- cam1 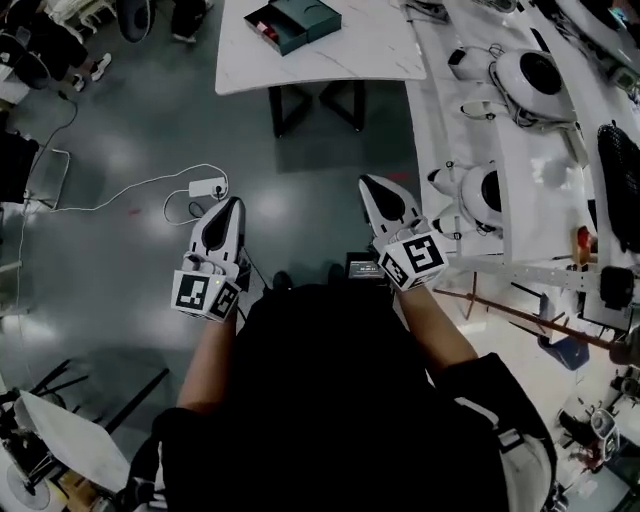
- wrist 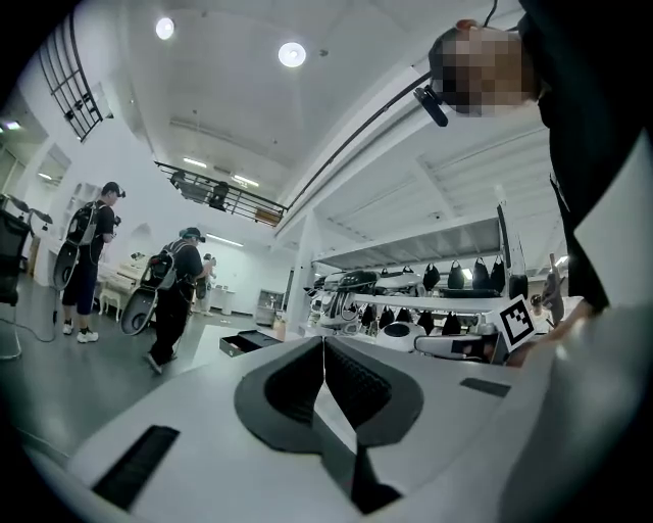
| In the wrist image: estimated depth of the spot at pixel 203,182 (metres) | 3.55 |
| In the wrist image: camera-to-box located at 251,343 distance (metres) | 0.69 |
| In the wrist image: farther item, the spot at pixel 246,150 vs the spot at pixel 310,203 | spot at pixel 246,150 |
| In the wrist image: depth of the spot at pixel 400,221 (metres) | 2.52 |
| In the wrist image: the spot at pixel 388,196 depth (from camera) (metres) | 2.06 |
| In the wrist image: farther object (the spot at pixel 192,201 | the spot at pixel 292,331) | spot at pixel 192,201 |
